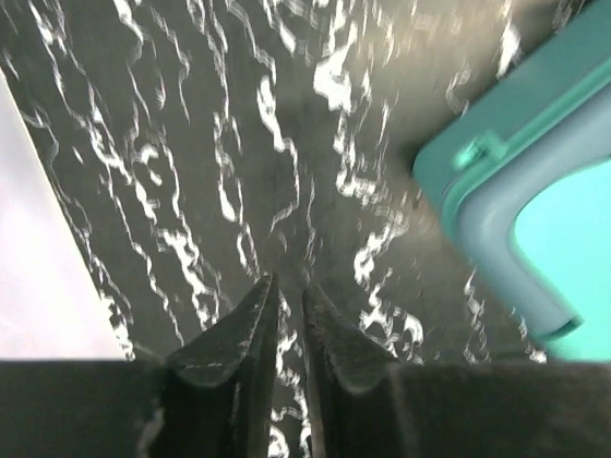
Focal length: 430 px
The camera depth at point (217, 324) is 9.8 centimeters.
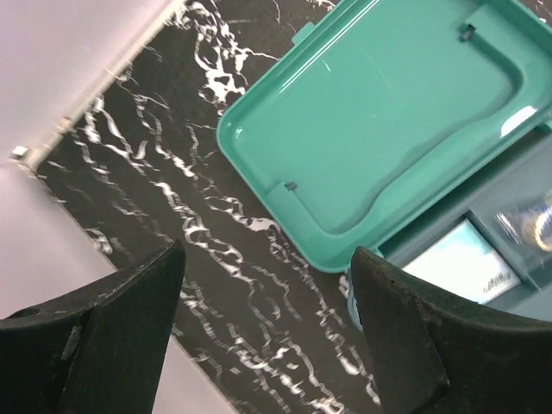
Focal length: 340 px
The camera depth at point (404, 265) is 24.8 centimeters.
